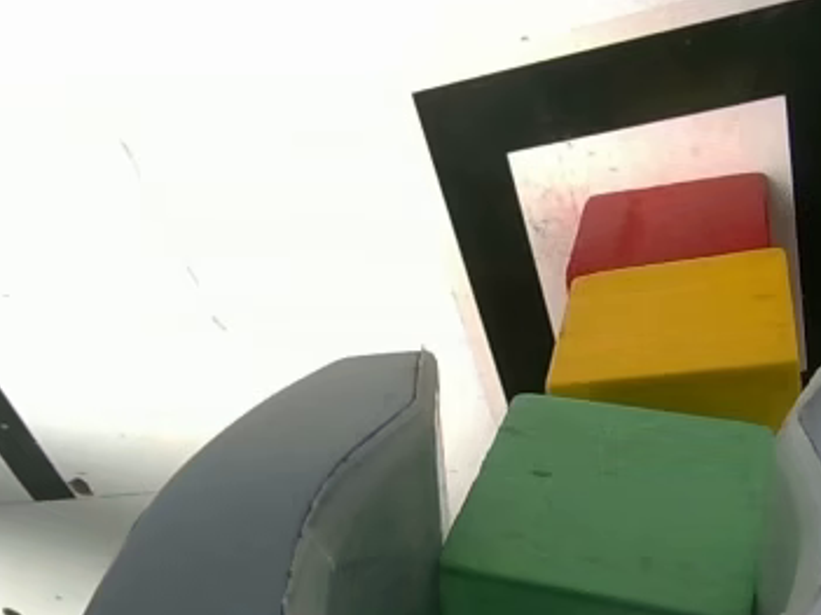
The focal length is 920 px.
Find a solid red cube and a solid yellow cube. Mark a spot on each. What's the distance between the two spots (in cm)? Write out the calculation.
Solid red cube: pixel (702, 216), depth ≈ 19.1 cm
Solid yellow cube: pixel (686, 337), depth ≈ 15.2 cm
Offset in the image plane ≈ 3.3 cm
Depth offset = 19.1 - 15.2 = 3.9 cm
Distance = √(offset in the image plane² + depth offset²) = √(3.3² + 3.9²) = 5.1 cm
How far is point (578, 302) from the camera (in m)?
0.172
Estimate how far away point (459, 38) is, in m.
0.199
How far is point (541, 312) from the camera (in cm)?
23.8
